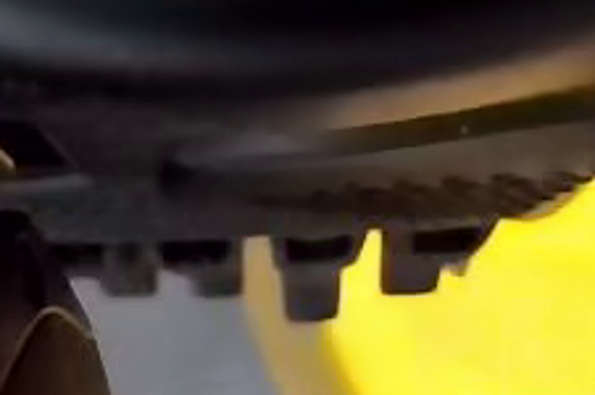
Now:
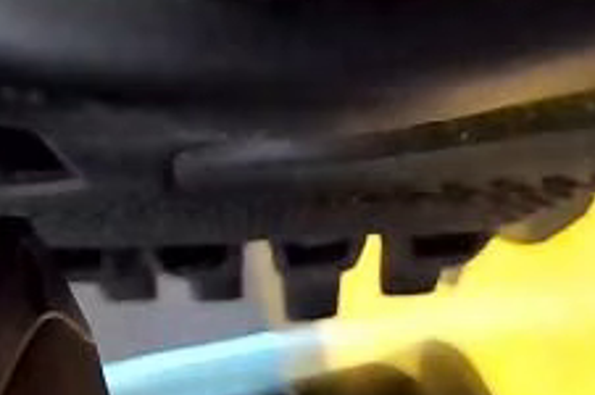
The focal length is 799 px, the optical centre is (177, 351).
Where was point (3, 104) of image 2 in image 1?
on the gripper
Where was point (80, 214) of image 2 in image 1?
on the gripper
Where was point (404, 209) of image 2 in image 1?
on the gripper
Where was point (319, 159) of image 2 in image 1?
on the gripper
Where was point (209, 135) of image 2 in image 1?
on the gripper
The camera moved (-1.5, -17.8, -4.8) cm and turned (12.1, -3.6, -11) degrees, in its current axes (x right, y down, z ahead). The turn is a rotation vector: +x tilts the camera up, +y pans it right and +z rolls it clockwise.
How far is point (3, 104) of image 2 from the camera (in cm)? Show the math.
Match in image 1: it moves with the camera, so can't triangulate
Estimated depth ≈ 5.9 cm
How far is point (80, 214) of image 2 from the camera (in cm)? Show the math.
Match in image 1: it moves with the camera, so can't triangulate
Estimated depth ≈ 8.5 cm
